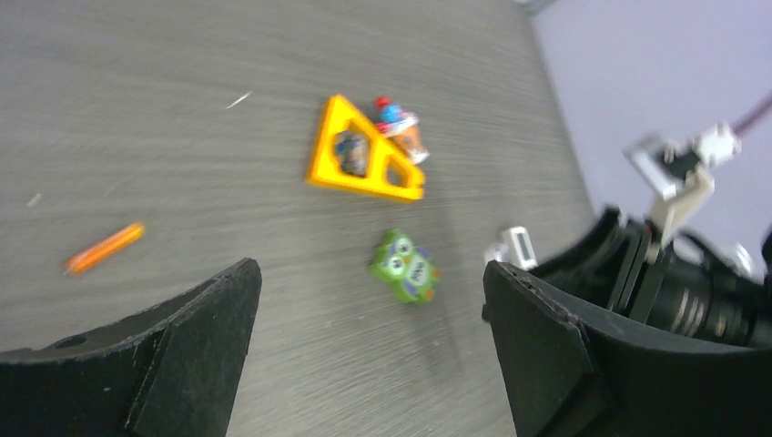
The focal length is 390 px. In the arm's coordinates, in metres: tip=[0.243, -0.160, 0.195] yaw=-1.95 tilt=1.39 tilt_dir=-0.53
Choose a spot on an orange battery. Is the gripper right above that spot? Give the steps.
Orange battery: at (126, 236)
Where the gripper would land: (223, 334)
Error right in the picture: about -0.074 m
Error up in the picture: about 0.050 m
Picture right, in the arm's axes = (cos(yaw), sin(yaw)) = (cos(-1.95), sin(-1.95)) = (-0.370, -0.929)
Picture up, in the arm's axes = (-sin(yaw), cos(yaw)) = (0.929, -0.370)
Move = error right * picture right + error up * picture up = -0.074 * (-0.370, -0.929) + 0.050 * (0.929, -0.370) = (0.074, 0.050) m
Goal = tip + move = (0.243, -0.160) + (0.074, 0.050) = (0.317, -0.110) m
Length of the move = sqrt(0.074^2 + 0.050^2) = 0.089 m
Lined up (within 0.02 m)? 0.089 >= 0.02, so no
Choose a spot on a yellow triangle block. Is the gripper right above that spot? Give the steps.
Yellow triangle block: at (341, 118)
Where the gripper would land: (223, 334)
Error right in the picture: about 0.067 m
Error up in the picture: about 0.209 m
Picture right, in the arm's axes = (cos(yaw), sin(yaw)) = (cos(-1.95), sin(-1.95)) = (-0.370, -0.929)
Picture up, in the arm's axes = (-sin(yaw), cos(yaw)) = (0.929, -0.370)
Move = error right * picture right + error up * picture up = 0.067 * (-0.370, -0.929) + 0.209 * (0.929, -0.370) = (0.169, -0.140) m
Goal = tip + move = (0.243, -0.160) + (0.169, -0.140) = (0.412, -0.300) m
Length of the move = sqrt(0.169^2 + (-0.140)^2) = 0.219 m
Lined up (within 0.02 m)? 0.219 >= 0.02, so no
